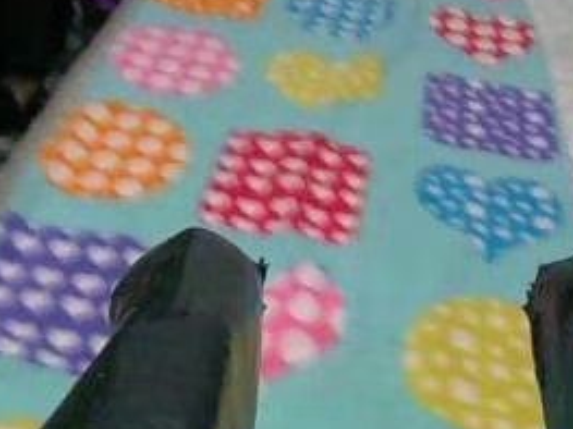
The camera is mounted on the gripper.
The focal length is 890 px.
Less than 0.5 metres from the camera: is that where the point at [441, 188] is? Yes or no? No
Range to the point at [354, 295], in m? Approximately 0.652 metres.
